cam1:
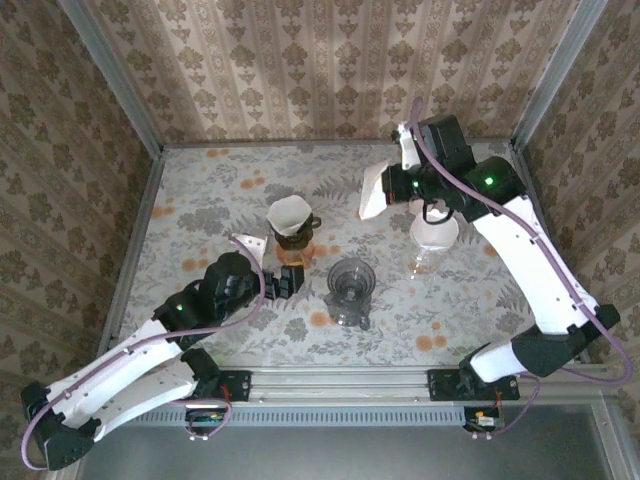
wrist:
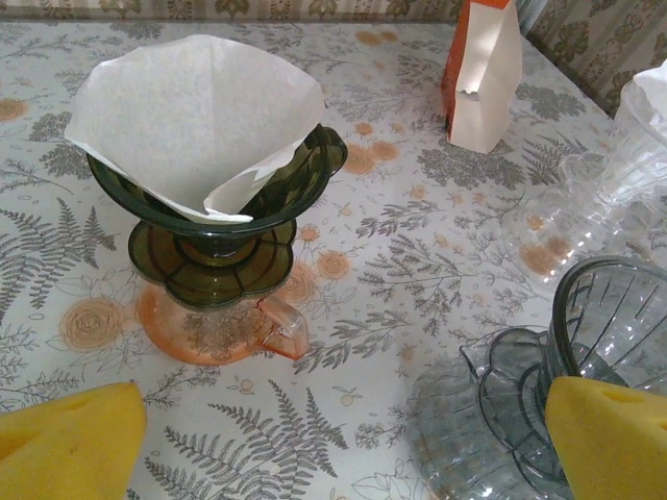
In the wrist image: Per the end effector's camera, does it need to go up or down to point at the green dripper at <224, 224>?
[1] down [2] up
[2] up
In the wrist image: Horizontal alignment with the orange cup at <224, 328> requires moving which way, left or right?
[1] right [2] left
[2] left
